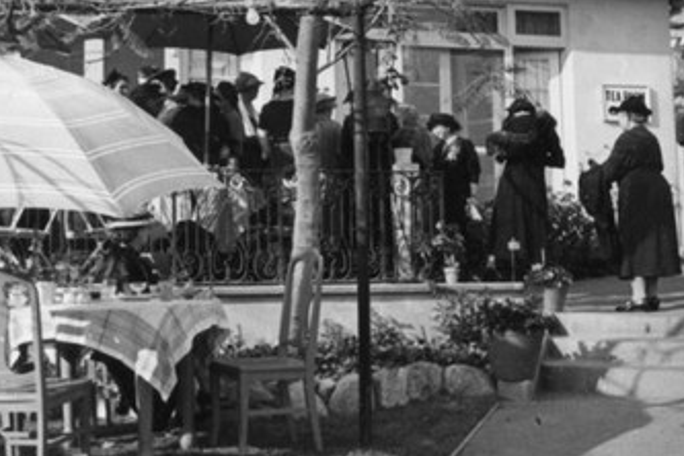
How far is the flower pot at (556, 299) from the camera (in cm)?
1089.1
